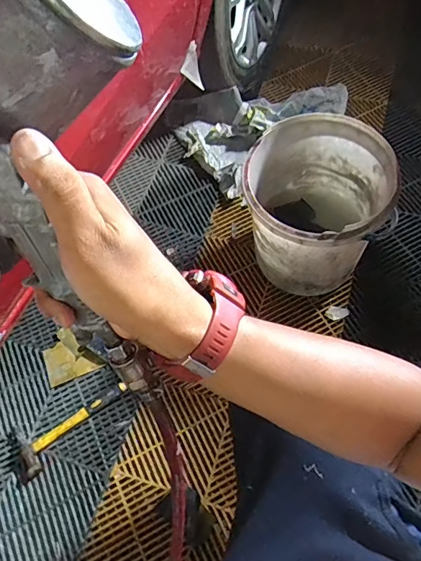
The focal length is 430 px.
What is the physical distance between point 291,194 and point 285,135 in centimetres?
16.7

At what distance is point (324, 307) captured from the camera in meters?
1.013

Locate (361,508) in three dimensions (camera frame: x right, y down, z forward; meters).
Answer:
(0.178, 0.268, 0.507)

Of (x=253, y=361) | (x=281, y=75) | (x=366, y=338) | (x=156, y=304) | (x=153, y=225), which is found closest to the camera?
(x=156, y=304)

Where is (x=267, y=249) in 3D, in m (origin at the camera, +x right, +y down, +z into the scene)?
(0.121, -0.066, 0.911)

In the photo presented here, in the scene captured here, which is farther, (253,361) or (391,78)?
(391,78)

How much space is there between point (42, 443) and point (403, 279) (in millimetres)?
878

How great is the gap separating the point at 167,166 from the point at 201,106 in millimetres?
204

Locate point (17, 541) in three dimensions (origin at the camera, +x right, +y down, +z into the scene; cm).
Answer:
(-37.2, 50.3, 85.5)

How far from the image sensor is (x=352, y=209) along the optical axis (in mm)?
1021

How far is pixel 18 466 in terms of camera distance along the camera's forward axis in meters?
0.918

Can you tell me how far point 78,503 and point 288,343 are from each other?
29.97 inches

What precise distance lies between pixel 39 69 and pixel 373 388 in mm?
293

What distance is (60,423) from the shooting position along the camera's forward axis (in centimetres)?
95.1

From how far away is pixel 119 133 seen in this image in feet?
2.737

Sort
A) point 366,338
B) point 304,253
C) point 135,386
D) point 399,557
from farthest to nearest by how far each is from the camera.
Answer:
point 366,338
point 304,253
point 399,557
point 135,386

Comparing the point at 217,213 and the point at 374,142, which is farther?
the point at 217,213

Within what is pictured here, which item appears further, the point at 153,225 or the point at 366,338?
the point at 153,225

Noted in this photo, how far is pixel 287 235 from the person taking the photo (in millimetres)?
787

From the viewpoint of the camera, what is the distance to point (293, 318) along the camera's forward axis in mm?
1020

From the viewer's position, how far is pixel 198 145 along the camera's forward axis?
1215mm

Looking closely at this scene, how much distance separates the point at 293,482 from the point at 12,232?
1.513 ft

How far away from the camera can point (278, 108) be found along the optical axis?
46.83 inches
